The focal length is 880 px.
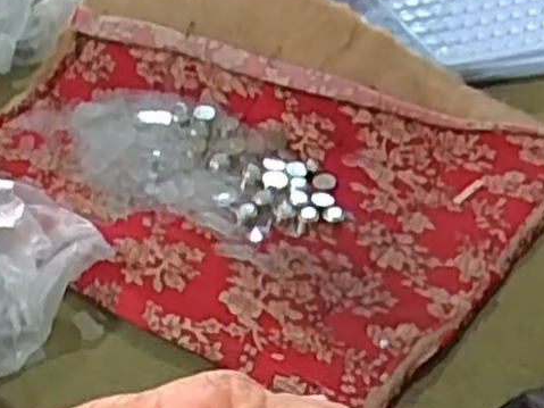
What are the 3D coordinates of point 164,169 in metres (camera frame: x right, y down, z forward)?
(-0.053, -0.016, 0.429)

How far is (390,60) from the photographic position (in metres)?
0.470

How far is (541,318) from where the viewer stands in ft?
1.257

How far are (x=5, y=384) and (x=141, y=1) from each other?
249 millimetres

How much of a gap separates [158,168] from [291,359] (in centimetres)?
13.2

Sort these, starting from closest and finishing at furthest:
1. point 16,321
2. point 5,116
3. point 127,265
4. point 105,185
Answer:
point 16,321
point 127,265
point 105,185
point 5,116

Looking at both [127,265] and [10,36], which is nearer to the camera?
[127,265]

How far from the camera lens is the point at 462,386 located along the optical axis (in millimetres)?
349

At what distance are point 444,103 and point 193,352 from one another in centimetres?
20.4

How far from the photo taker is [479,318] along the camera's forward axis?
379 mm

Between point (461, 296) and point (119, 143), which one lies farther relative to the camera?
point (119, 143)

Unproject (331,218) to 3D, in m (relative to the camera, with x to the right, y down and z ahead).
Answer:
(0.028, 0.007, 0.414)

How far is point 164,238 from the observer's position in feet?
1.303

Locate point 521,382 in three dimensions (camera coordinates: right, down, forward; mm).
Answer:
(101, 72, 355)

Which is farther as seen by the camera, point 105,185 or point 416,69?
point 416,69

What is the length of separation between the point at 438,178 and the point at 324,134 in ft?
0.205

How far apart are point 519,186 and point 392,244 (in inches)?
3.07

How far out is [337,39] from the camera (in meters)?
0.463

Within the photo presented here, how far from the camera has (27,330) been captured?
337 mm

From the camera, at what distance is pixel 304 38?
1.511 ft

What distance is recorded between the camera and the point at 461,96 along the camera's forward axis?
1.565 ft

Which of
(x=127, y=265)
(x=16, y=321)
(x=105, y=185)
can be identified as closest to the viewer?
(x=16, y=321)
